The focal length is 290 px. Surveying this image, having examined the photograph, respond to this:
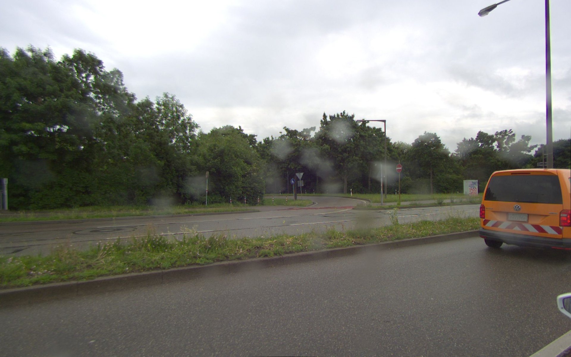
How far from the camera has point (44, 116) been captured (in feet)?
50.4

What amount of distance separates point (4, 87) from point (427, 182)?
198 feet

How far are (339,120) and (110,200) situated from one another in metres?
37.6

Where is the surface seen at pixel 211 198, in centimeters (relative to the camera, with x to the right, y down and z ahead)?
(-675, 148, 2574)

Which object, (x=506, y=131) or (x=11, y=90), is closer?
(x=11, y=90)

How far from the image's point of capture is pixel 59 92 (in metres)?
16.0

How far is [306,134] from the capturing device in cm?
4174

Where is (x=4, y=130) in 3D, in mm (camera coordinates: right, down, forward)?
(-14605, -2488, 15115)

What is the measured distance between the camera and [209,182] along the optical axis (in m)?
25.9

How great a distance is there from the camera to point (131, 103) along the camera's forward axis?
19.5m

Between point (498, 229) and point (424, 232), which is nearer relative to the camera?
point (498, 229)

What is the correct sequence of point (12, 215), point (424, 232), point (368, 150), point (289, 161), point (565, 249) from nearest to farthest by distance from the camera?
point (565, 249) → point (424, 232) → point (12, 215) → point (289, 161) → point (368, 150)

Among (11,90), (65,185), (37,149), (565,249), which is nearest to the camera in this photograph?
(565,249)

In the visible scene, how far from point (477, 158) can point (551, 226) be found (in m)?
56.8

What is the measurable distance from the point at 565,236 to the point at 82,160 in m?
21.9

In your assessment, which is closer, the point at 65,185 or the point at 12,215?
the point at 12,215

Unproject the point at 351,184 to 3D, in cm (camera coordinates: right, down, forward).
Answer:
(1410, 69, 6479)

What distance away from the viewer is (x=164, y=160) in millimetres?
20601

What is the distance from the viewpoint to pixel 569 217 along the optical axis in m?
5.38

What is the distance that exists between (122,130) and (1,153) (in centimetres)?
701

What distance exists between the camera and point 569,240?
534 cm

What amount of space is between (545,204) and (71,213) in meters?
17.3

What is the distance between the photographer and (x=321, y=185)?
227 ft
